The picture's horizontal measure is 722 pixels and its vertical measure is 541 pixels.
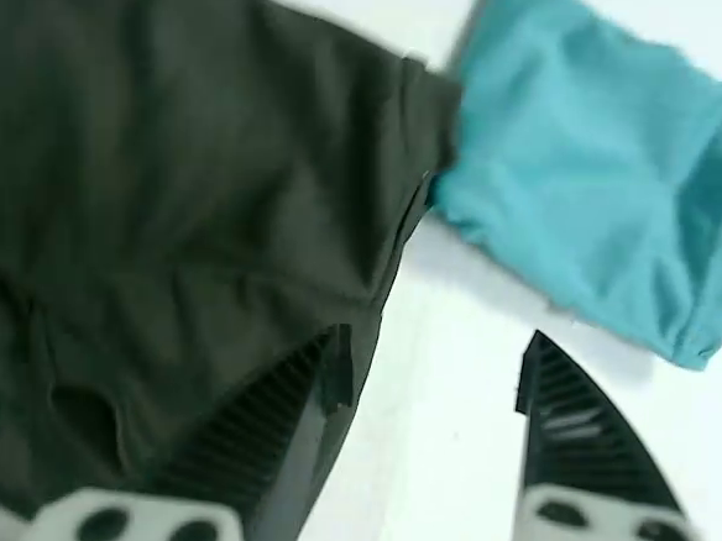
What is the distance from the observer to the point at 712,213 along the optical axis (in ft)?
0.84

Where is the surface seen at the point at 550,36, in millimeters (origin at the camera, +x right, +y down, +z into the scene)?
(87, -107, 252)

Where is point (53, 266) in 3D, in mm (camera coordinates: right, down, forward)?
(-111, -2, 207)

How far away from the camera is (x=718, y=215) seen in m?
0.25

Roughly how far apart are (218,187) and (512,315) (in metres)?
0.14

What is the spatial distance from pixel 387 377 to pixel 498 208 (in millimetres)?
84

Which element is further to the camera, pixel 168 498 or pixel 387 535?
pixel 387 535

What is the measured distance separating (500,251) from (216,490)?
0.552 ft

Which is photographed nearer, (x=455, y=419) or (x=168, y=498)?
(x=168, y=498)

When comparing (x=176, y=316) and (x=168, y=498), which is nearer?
(x=168, y=498)

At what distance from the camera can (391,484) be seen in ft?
0.75

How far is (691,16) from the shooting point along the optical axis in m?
0.30

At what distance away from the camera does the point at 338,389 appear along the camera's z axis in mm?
126

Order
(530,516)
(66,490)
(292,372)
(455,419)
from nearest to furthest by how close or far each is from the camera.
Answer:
1. (530,516)
2. (292,372)
3. (66,490)
4. (455,419)

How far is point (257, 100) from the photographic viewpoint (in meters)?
0.23

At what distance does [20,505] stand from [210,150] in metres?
0.14

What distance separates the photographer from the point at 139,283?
21.4cm

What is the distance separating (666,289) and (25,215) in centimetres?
26.4

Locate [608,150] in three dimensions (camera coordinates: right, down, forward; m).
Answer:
(0.115, -0.056, 0.255)

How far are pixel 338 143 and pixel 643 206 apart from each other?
0.477ft

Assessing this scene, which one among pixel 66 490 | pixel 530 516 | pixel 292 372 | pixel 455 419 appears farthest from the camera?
pixel 455 419

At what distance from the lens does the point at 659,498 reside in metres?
0.08

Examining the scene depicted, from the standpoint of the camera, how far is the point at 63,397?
8.05 inches
